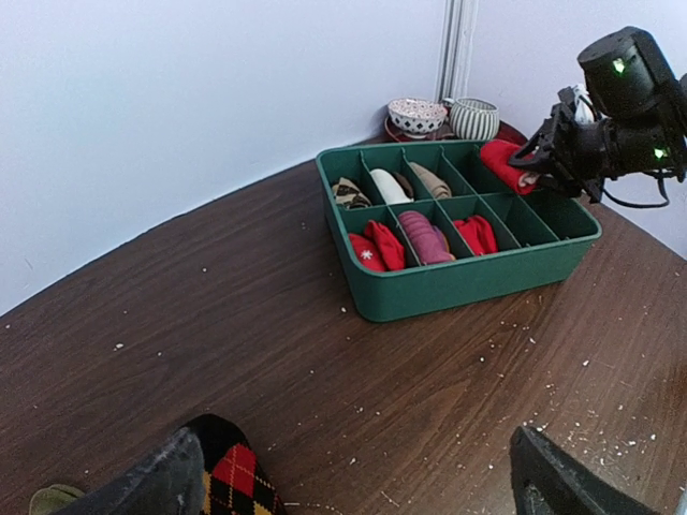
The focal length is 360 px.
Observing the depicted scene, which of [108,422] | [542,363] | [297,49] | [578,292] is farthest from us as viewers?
[297,49]

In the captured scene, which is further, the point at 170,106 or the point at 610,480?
the point at 170,106

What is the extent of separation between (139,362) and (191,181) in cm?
28.6

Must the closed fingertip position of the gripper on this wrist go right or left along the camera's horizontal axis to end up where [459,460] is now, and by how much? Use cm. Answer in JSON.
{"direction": "right", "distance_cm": 8.8}

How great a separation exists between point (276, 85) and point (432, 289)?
394mm

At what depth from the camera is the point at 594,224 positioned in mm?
361

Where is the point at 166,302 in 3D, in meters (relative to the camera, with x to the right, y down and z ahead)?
(-0.216, 0.040, 0.379)

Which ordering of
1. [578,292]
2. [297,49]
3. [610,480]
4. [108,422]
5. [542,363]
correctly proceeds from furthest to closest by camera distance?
[297,49], [578,292], [542,363], [108,422], [610,480]

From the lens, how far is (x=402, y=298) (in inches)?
13.11

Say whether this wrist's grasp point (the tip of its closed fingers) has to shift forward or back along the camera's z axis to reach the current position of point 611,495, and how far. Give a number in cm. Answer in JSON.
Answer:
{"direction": "back", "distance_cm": 4.2}

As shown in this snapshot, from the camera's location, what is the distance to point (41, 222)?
1.146 ft

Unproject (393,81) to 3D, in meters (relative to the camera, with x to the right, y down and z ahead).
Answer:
(0.080, -0.375, 0.659)

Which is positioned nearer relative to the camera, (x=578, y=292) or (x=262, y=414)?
(x=262, y=414)

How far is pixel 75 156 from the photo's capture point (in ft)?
1.137

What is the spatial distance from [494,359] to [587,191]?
20.4cm

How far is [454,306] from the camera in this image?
0.376 metres

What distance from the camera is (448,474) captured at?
0.256m

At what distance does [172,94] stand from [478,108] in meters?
0.523

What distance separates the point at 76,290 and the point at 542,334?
579 mm

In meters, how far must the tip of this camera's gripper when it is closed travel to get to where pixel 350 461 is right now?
0.202

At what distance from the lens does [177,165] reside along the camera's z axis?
46.5cm

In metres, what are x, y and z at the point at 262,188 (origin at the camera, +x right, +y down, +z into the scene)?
(-0.142, -0.123, 0.543)

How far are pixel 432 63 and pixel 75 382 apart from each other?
2.786 ft

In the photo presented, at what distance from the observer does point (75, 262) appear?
0.414m

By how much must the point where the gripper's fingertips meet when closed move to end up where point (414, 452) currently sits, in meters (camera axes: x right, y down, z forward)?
(0.050, 0.102, 0.178)

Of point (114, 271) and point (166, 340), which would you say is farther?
point (114, 271)

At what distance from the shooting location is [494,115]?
615 mm
